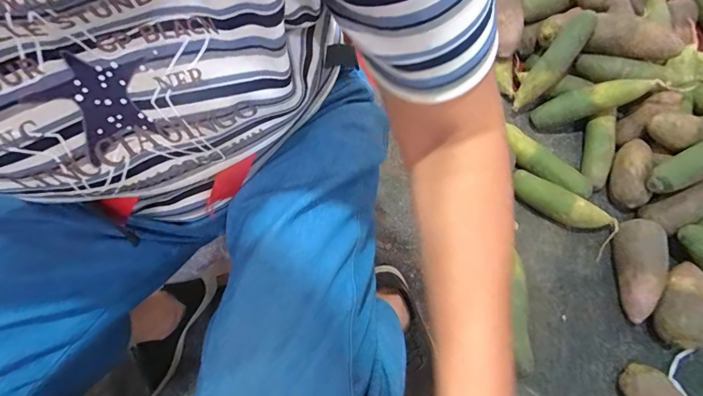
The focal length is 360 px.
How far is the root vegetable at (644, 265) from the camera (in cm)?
61.9
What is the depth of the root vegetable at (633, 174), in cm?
68.4
